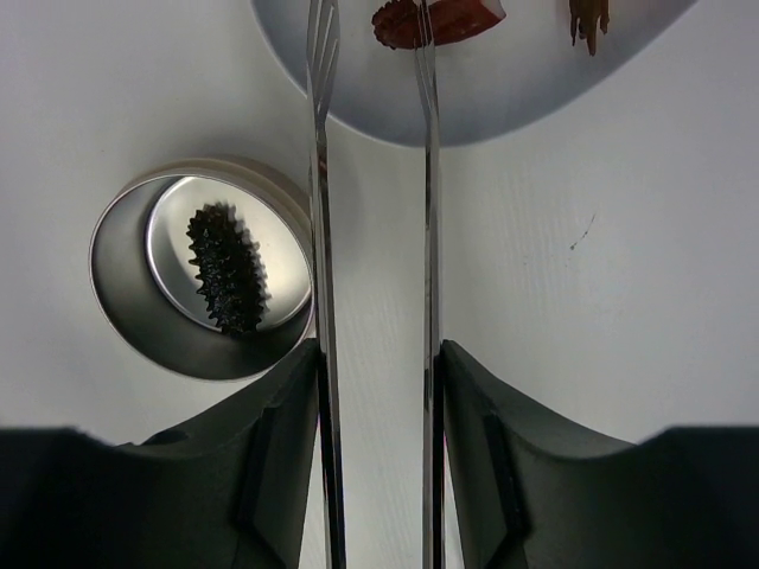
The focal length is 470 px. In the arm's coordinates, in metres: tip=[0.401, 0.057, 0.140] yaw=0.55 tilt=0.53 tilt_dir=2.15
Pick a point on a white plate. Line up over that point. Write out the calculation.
White plate: at (510, 76)
Spot straight below the gripper: (385, 248)
Error right in the picture ≈ 0.062 m
Error up in the picture ≈ 0.089 m
Picture right, in the arm's axes = (cos(yaw), sin(yaw)) = (cos(0.55), sin(0.55)) = (0.853, 0.523)
Picture up, in the arm's axes = (-sin(yaw), cos(yaw)) = (-0.523, 0.853)
Move = error right × picture right + error up × picture up = 0.062 × (0.853, 0.523) + 0.089 × (-0.523, 0.853) = (0.006, 0.108) m
New position = tip + move = (0.401, 0.057) + (0.006, 0.108) = (0.407, 0.165) m
Distance to move = √(0.006² + 0.108²) = 0.108 m
Lined up already (within 0.02 m)? 0.108 ≥ 0.02, so no
